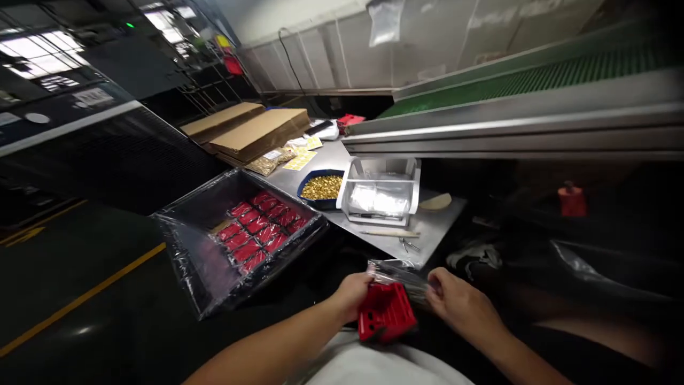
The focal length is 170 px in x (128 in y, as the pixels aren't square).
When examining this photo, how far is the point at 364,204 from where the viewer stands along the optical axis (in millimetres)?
486

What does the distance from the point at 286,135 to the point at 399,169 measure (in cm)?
66.3

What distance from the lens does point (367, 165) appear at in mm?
574

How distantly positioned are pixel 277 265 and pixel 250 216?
0.409m

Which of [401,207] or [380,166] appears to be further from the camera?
[380,166]

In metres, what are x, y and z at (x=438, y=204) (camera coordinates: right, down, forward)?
(0.275, 0.046, 0.457)

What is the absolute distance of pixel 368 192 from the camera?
50.9 centimetres

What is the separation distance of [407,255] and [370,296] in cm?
15.4

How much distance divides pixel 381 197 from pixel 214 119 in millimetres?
1360

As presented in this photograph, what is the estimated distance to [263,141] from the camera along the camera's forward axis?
80.7cm

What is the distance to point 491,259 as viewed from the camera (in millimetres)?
654

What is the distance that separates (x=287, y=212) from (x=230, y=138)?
24.57 inches

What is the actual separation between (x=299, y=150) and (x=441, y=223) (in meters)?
0.738

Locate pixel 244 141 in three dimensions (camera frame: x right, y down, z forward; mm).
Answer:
(-448, -321, 786)

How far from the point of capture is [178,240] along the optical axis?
0.527 m

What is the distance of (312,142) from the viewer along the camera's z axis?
33.51 inches

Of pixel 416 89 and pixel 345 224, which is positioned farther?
pixel 416 89

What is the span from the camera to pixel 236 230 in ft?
2.238

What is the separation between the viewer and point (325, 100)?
1.140 metres

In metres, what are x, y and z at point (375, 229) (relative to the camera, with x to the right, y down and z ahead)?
(0.105, 0.142, 0.475)
